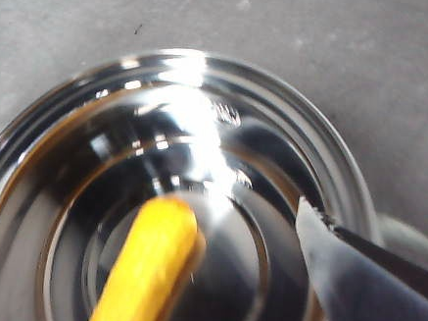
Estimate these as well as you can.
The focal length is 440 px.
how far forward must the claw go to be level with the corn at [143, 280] 10.9 centimeters.
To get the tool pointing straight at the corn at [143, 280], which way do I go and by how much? The move is 0.4 centimeters left and 11.1 centimeters down.
